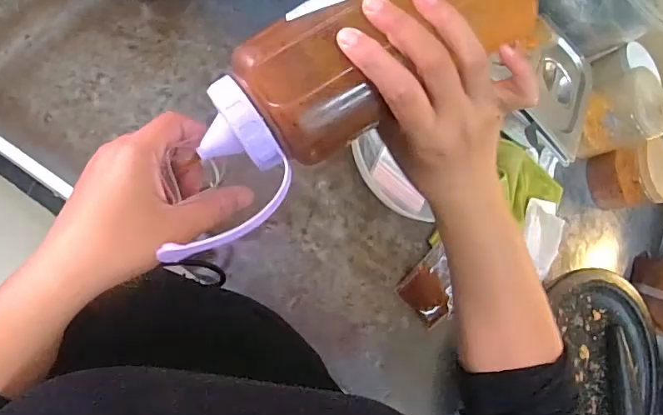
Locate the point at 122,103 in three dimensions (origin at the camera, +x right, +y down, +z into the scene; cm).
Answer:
(-21.7, -11.7, 51.6)

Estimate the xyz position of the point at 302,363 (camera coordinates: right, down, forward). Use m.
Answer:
(-0.024, 0.146, 0.472)

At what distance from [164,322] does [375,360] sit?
0.239m

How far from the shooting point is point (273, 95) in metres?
0.273

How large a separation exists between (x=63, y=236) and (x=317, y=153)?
0.506 feet

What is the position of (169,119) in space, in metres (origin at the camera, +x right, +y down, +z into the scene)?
(-0.096, -0.055, 0.302)

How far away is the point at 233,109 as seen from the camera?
27.9 cm

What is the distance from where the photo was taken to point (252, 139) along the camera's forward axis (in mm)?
283

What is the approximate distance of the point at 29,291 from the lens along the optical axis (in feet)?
0.823

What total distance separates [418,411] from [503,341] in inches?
11.03

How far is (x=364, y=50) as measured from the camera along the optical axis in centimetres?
26.5

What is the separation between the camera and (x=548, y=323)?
0.356 m

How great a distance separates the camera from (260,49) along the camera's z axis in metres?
0.276

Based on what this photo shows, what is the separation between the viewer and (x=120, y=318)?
1.566 ft

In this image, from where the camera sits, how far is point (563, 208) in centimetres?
71.1
